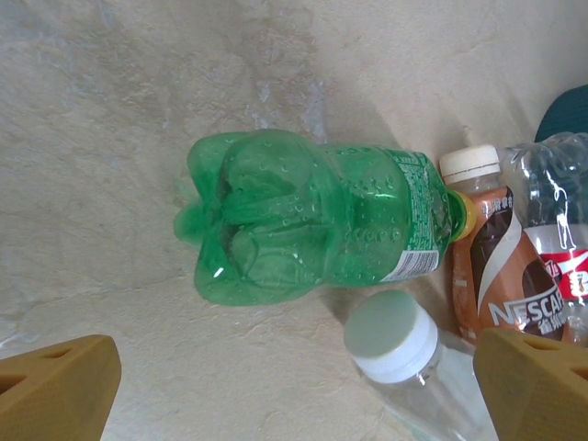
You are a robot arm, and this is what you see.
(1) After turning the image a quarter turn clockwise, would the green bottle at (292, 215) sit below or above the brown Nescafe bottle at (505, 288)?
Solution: above
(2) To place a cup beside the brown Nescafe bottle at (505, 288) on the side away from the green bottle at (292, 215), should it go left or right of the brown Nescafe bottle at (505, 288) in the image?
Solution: right
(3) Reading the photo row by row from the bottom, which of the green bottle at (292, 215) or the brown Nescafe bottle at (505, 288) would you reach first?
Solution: the brown Nescafe bottle
